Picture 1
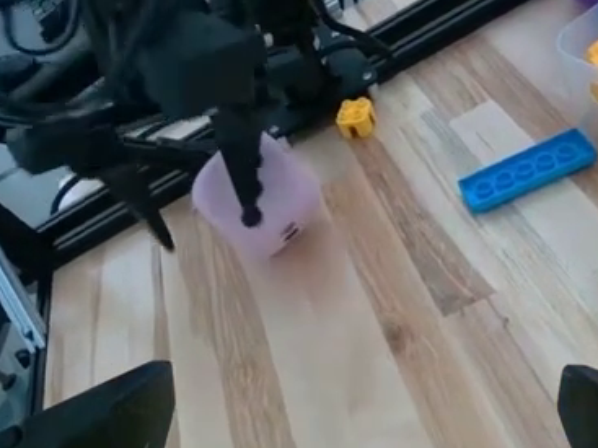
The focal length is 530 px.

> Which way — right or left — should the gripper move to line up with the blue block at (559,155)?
right
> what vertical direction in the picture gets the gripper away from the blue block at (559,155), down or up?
down
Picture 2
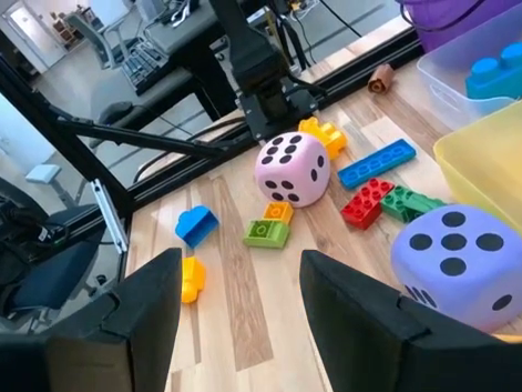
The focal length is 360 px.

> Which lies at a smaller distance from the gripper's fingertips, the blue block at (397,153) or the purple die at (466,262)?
purple die
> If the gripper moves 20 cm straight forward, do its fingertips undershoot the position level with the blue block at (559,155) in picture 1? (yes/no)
Yes
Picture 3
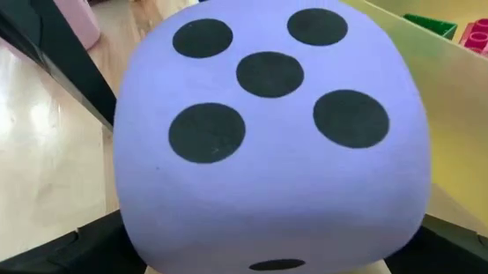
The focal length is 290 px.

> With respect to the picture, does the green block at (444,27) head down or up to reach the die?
down
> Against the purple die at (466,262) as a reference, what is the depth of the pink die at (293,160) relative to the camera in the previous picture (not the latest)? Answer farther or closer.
farther
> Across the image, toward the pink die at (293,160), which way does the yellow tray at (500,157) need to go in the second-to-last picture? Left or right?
left
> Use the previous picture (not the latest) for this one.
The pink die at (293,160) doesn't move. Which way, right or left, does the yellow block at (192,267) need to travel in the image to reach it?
right
